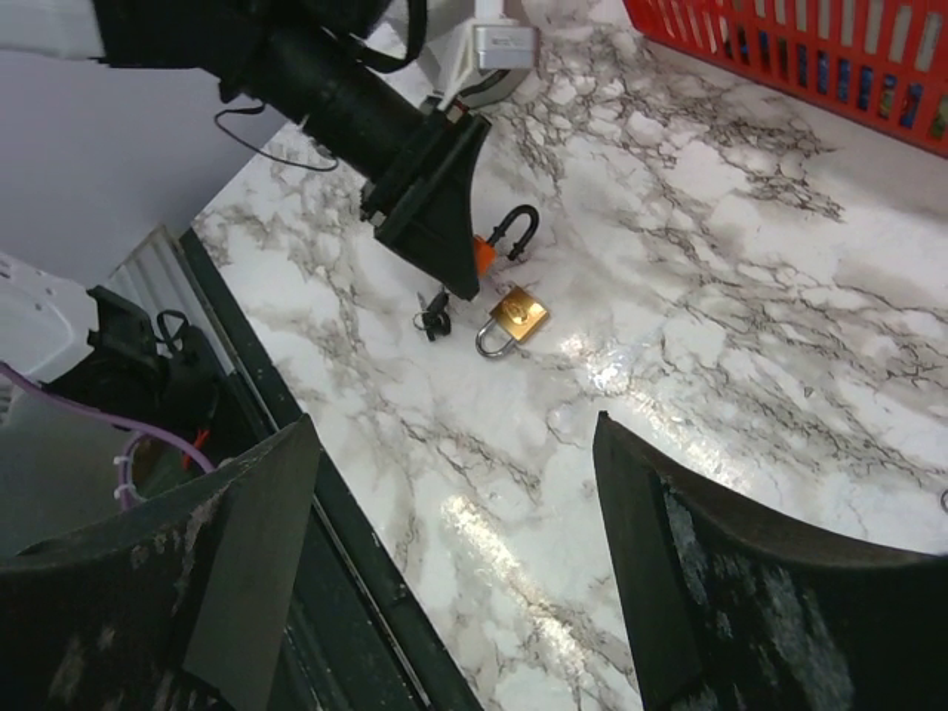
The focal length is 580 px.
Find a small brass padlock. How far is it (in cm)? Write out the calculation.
Position in the image: (519, 314)
Edge pixels: (479, 354), (534, 299)
Span in the image = √((534 − 479)² + (354 − 299)²) = 78 px
True span ≈ 5.9 cm
Depth = focal length × true span ÷ span in the image = 580 × 5.9 ÷ 78 = 43.9 cm
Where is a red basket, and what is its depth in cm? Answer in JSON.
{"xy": [867, 59], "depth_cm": 33.2}
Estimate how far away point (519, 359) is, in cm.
43.3
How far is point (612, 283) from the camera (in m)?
0.424
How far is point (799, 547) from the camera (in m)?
0.069
